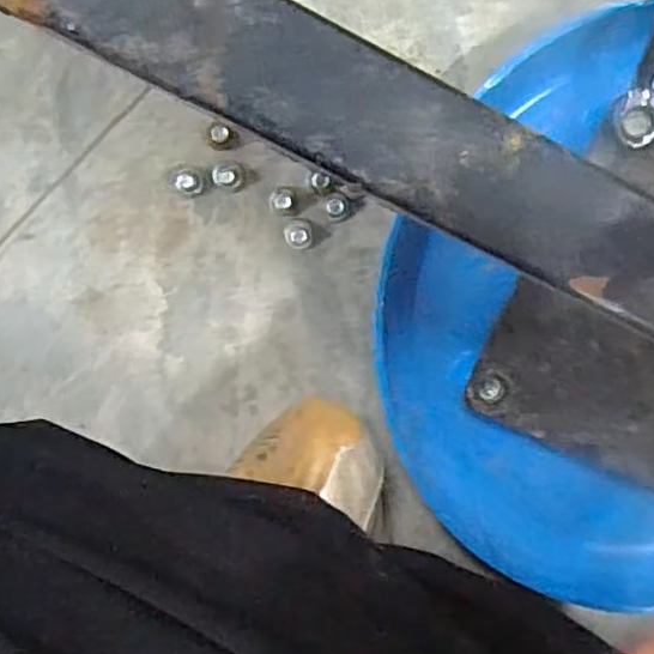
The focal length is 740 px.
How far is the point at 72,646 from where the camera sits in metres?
0.186

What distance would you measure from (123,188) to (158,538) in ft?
0.629

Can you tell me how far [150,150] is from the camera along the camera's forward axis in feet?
1.168

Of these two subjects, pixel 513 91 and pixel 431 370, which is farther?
pixel 431 370

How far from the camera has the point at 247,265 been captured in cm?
36.1

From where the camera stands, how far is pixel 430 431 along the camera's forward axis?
14.58 inches

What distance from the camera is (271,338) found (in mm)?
368

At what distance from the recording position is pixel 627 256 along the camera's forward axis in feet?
0.766

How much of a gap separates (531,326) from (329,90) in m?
0.178

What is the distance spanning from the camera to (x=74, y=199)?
0.352m

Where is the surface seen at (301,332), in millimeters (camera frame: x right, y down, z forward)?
(-13, 2, 368)

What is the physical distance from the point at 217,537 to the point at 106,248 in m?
0.176

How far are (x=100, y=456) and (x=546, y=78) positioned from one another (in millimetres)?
250

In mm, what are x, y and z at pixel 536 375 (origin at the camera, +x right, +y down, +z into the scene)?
(101, 23, 355)

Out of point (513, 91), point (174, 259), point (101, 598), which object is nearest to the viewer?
point (101, 598)

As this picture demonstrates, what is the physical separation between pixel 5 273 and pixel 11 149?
5.9 cm

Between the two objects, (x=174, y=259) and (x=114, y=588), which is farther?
(x=174, y=259)

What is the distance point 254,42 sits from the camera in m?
0.214

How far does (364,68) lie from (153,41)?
6.2cm

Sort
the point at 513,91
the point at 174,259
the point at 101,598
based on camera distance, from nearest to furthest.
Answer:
the point at 101,598, the point at 513,91, the point at 174,259

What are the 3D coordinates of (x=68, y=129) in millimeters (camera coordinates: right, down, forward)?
(-121, -93, 347)

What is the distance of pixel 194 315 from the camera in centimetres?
36.3

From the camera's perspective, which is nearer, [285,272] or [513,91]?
[513,91]
